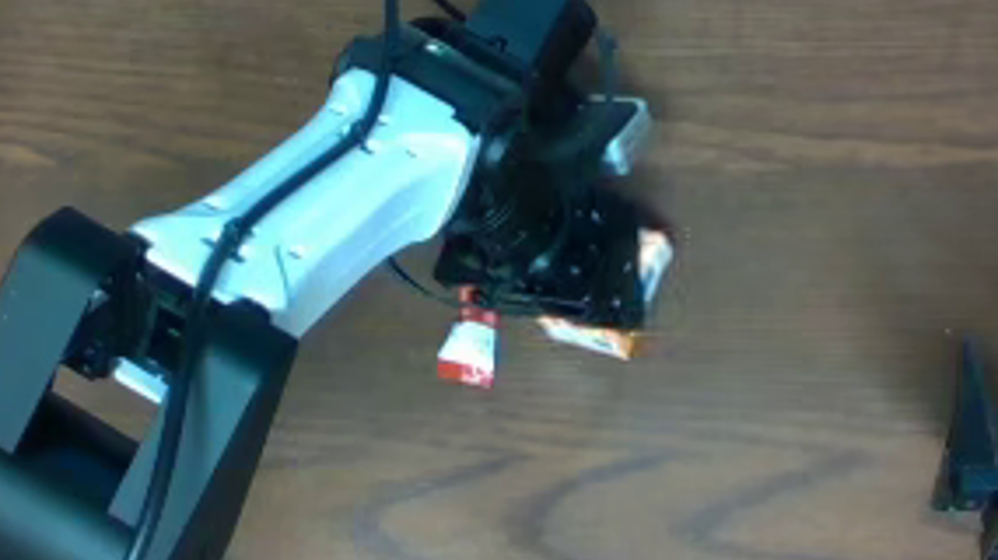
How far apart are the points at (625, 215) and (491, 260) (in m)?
0.071
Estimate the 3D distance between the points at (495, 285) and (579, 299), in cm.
5.4
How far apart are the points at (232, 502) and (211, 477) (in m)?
0.042
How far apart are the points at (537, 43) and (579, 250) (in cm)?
12.2
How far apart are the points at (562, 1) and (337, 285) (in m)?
0.213
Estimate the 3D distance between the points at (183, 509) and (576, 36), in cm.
35.9
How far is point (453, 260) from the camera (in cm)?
85.1
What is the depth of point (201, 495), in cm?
48.8
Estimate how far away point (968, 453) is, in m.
0.715
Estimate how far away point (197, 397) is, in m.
0.487
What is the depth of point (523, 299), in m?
0.819
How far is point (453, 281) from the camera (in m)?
0.844
